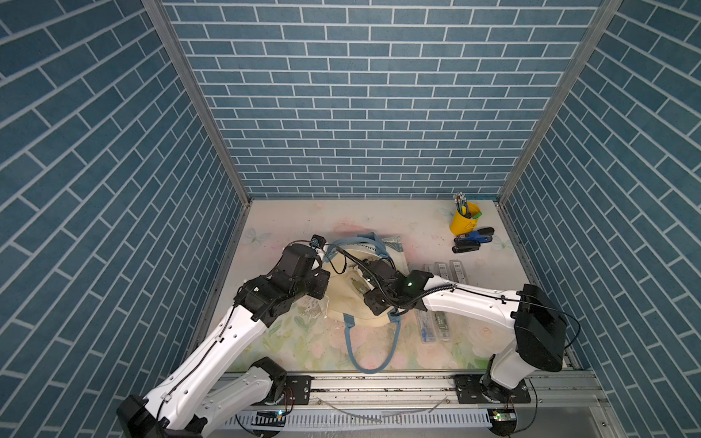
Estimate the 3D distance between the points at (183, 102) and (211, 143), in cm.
17.2
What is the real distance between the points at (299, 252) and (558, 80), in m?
0.994
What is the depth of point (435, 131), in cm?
101.8
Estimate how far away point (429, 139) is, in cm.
104.6
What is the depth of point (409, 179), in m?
1.201
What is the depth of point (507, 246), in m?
1.081
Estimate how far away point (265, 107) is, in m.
0.950
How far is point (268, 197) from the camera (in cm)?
129.3
